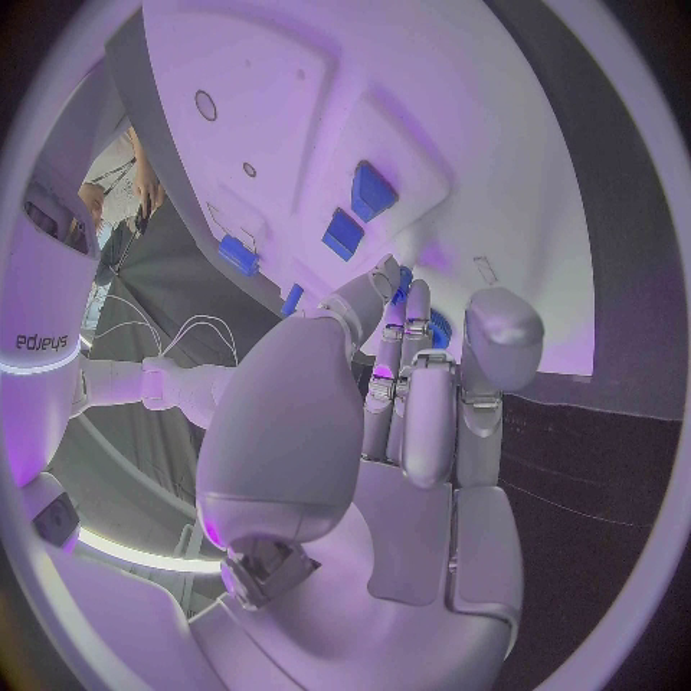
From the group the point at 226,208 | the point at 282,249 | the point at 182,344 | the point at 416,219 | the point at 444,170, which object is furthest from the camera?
the point at 182,344

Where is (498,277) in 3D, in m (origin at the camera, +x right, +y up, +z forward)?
(0.088, 0.033, 0.092)

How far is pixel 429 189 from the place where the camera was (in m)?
0.07

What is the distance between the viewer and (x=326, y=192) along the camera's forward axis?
10.6 centimetres

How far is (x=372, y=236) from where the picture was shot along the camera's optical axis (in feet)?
0.39

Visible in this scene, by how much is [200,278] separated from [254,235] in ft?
3.50

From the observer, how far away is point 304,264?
0.695 ft

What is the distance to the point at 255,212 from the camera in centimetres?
16.6

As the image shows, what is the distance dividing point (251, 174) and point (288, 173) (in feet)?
0.14

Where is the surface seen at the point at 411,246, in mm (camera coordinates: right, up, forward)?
(40, 52, 116)

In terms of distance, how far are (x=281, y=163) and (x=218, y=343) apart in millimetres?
1244

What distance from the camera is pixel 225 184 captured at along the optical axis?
0.469ft

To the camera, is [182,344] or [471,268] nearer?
[471,268]

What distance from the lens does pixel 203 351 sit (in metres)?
1.01

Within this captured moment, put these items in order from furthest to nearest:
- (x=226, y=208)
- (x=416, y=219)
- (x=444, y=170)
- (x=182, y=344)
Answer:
(x=182, y=344) → (x=226, y=208) → (x=416, y=219) → (x=444, y=170)

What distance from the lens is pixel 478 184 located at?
0.06m

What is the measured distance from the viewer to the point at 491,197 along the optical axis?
0.204 ft

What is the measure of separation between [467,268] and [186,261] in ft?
4.29

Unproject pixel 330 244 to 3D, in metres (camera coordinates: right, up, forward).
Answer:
(-0.012, 0.052, 0.115)

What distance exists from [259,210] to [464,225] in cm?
17.5

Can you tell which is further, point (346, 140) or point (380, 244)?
point (380, 244)

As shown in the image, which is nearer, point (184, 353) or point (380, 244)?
point (380, 244)
